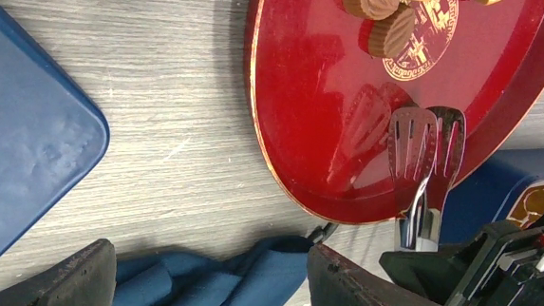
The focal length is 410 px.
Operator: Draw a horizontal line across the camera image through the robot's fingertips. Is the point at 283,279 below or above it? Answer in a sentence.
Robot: In the camera image, the point at 283,279 is below the robot's fingertips.
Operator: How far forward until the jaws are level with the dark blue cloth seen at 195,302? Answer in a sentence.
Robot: For the fingertips to be even with the dark blue cloth seen at 195,302, the arm must advance 5.1 centimetres.
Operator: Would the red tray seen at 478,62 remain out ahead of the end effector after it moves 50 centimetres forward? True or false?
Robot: False.
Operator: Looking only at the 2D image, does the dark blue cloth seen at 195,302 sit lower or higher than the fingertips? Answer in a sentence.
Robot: In the 2D image, the dark blue cloth seen at 195,302 appears lower than the fingertips.
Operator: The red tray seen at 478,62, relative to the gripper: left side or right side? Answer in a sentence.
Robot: To reach the red tray seen at 478,62, the hand has to go right.
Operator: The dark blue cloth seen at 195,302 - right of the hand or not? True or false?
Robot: False.
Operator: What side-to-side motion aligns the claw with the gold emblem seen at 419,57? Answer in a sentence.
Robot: The horizontal offset in the image from the tool tip to the gold emblem seen at 419,57 is 15.4 centimetres right.
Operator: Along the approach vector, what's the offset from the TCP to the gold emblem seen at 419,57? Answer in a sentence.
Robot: In the gripper's forward direction, the gap from the tips to the gold emblem seen at 419,57 measures 19.4 centimetres.
